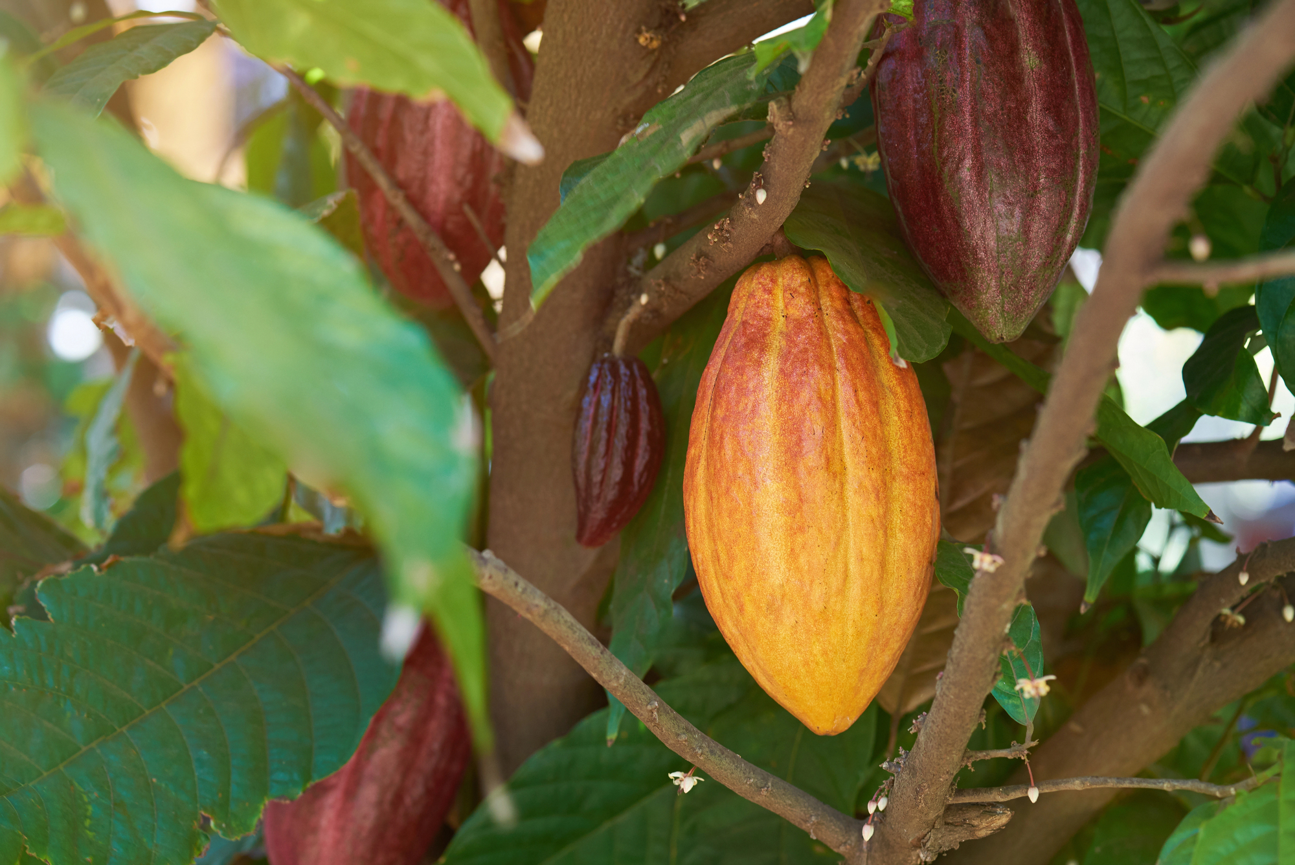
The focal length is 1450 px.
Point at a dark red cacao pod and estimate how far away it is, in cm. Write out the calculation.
Position in the image: (615, 447)
Edge pixels: (601, 545), (628, 357)
Size in the image = √((628 − 601)² + (545 − 357)²) = 190 px
Real size ≈ 8.6 cm
Depth = focal length × real size ÷ size in the image = 1450 × 8.6 ÷ 190 = 65.6 cm
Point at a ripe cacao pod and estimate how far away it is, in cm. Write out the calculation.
Position in the image: (812, 492)
Edge pixels: (792, 255), (827, 733)
Size in the image = √((827 − 792)² + (733 − 255)²) = 479 px
Real size ≈ 18.0 cm
Depth = focal length × real size ÷ size in the image = 1450 × 18.0 ÷ 479 = 54.5 cm
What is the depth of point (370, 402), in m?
0.309
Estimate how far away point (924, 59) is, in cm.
56.5
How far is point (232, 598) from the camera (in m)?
0.740
